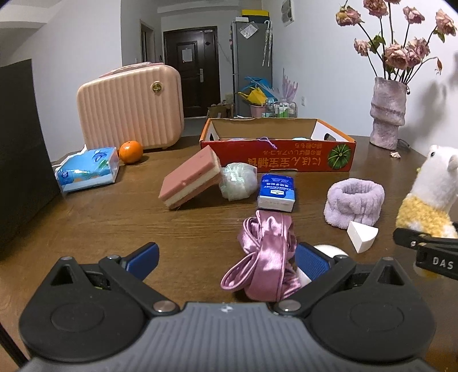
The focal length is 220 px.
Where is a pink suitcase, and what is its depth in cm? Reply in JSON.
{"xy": [134, 102], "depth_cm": 49.3}
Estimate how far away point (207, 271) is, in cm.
22.6
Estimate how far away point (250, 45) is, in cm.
249.9
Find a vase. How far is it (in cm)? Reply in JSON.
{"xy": [390, 93], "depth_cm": 48.0}
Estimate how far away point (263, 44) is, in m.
2.49
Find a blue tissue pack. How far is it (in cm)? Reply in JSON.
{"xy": [277, 195], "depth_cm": 30.5}
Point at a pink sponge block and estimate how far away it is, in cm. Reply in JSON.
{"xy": [201, 172], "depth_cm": 30.0}
